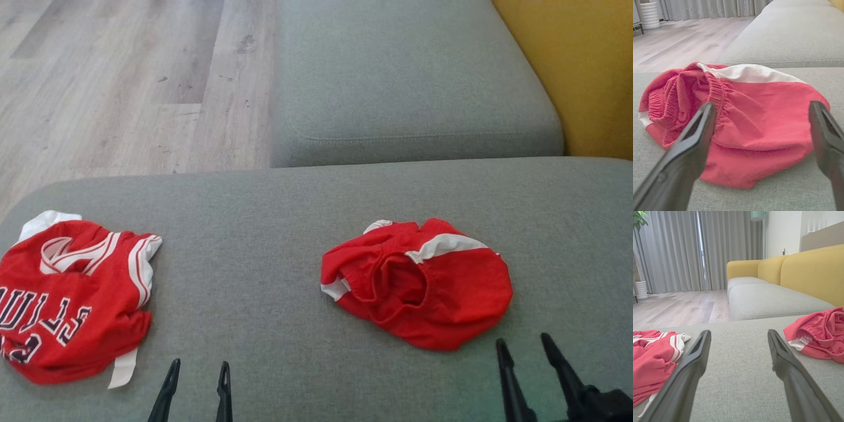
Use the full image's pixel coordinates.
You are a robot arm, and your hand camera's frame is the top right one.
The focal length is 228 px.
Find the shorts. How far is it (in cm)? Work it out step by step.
Position in the image: (750, 110)
Edge pixels: (707, 181), (750, 64)
Size in the image = √((750 - 707)² + (181 - 64)²) = 125 px
Physical size ≈ 13.4 cm
Distance from the camera = focal length · physical size / size in the image = 228 · 13.4 / 125 = 24.4 cm
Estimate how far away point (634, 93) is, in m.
0.419
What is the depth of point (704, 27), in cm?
311.6
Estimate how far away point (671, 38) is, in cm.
260.9
